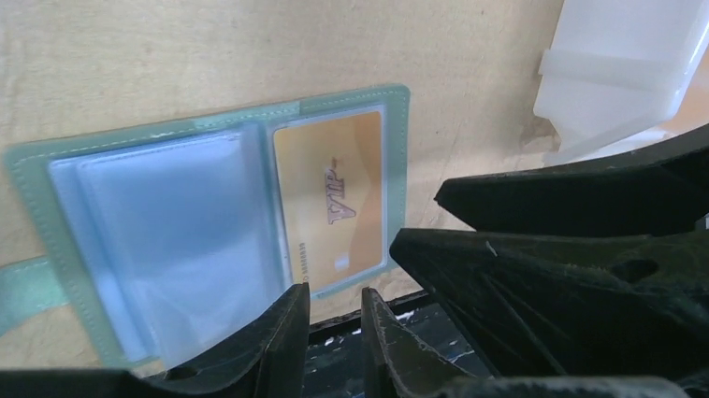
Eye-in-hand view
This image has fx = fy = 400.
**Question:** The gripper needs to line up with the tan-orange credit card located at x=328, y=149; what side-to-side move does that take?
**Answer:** left: 0.4 centimeters

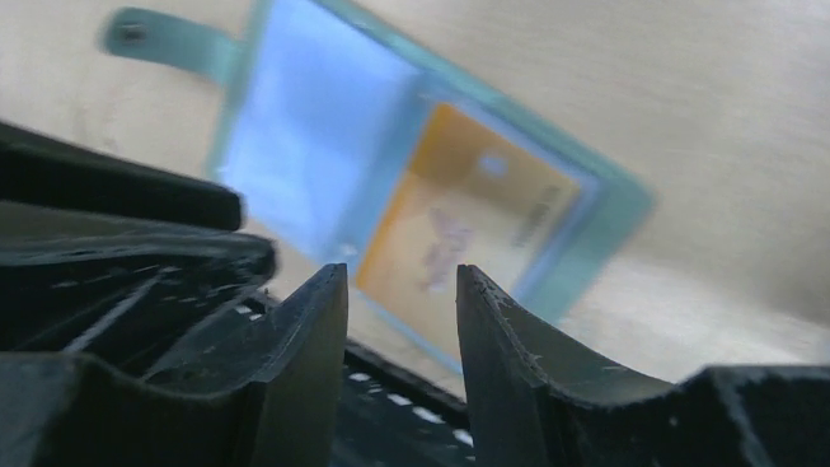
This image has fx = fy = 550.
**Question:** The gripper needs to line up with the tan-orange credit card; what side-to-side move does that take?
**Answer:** right: 2.8 centimeters

